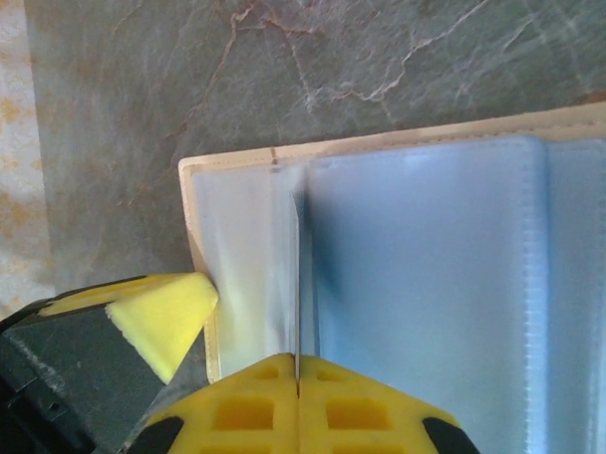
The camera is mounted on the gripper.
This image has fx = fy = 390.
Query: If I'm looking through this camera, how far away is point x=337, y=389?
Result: 7.3 centimeters
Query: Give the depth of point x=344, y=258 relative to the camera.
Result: 10.8 centimeters
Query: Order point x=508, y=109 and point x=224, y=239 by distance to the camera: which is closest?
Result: Point x=508, y=109
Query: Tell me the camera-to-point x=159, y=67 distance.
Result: 19.6 centimeters
